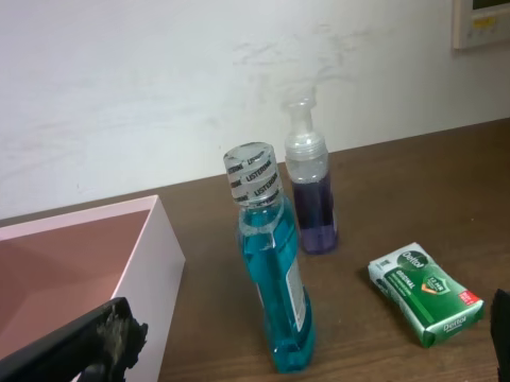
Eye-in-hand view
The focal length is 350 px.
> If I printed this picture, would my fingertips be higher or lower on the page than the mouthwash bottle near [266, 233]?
In the picture, the fingertips appear lower than the mouthwash bottle near [266, 233].
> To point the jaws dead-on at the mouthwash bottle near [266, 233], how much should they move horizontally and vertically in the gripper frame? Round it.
The sideways and vertical offset from the gripper's axis to the mouthwash bottle near [266, 233] is 0.02 meters to the left and 0.04 meters down.
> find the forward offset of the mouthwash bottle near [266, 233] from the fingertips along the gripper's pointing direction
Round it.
In the gripper's forward direction, the gap from the tips to the mouthwash bottle near [266, 233] measures 0.11 meters.
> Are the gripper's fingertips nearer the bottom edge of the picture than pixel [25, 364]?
No.
